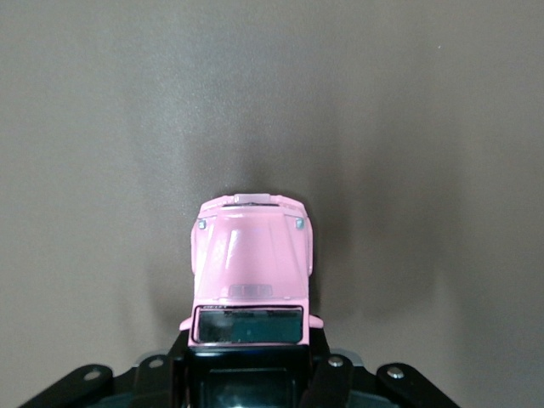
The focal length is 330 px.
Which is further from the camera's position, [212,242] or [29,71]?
[29,71]

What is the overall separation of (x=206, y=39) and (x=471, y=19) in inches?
4.89

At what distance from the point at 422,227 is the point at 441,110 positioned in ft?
0.19

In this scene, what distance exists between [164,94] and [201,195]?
5.1cm

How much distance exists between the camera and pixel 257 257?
128mm

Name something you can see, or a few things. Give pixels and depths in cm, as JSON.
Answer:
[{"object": "pink jeep toy", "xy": [252, 255], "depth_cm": 12.8}]

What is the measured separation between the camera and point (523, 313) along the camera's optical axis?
0.17 m

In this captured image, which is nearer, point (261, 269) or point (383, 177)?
point (261, 269)

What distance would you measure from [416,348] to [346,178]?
0.10 metres

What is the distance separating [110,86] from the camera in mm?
155

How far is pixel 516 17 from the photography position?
0.503 ft

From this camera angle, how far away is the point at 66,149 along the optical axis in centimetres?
15.8

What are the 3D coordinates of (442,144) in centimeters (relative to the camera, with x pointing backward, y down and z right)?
(-16.0, -3.1, 8.2)

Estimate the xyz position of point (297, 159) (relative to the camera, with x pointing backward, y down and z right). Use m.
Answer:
(-0.158, -0.023, 0.011)

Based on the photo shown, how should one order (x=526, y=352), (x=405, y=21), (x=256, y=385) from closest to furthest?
(x=256, y=385) → (x=405, y=21) → (x=526, y=352)

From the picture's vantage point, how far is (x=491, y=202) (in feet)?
0.54

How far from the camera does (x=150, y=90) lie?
156mm

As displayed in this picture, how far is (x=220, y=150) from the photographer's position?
0.16m
